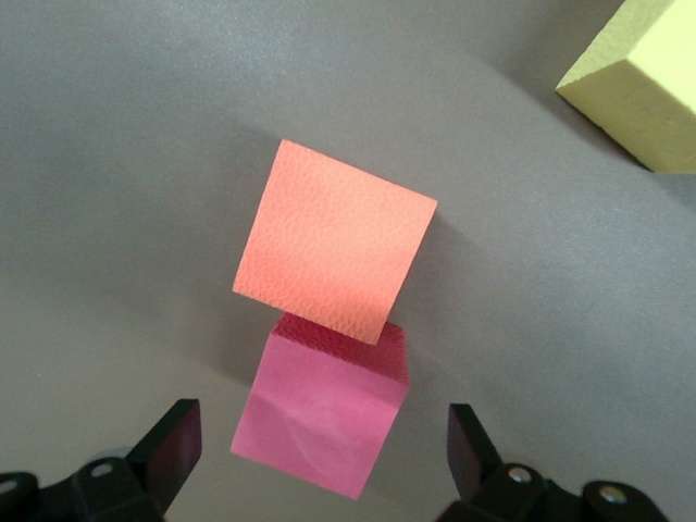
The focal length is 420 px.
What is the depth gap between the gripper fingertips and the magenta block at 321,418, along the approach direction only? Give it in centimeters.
about 0.8 cm
